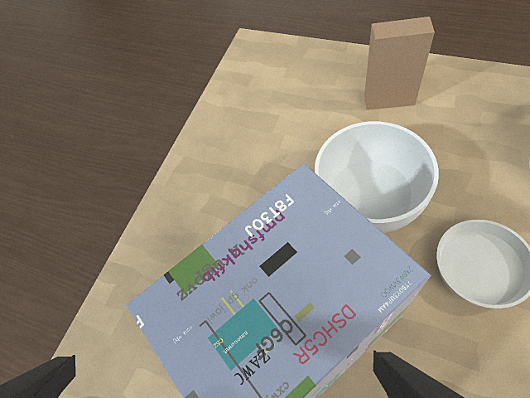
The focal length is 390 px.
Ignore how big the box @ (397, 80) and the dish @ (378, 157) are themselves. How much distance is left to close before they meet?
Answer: 0.05 m
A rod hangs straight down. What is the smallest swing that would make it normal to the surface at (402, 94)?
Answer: 90 deg
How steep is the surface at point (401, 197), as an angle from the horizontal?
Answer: 0 deg
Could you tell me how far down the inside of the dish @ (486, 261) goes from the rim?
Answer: 0.01 m
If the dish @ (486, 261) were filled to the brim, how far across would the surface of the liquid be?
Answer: 0.06 m
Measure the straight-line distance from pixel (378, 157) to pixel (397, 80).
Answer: 0.07 m
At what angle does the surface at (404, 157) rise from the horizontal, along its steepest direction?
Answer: 70 deg
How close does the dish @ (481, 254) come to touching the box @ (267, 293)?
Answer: 0.04 m
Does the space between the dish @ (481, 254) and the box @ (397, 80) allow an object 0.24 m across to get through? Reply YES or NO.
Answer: NO
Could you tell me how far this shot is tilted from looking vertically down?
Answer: 30 deg
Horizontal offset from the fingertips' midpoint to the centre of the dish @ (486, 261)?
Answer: 0.17 m
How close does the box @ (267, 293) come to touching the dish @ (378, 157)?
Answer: 0.01 m
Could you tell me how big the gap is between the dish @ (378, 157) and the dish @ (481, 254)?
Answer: 0.02 m
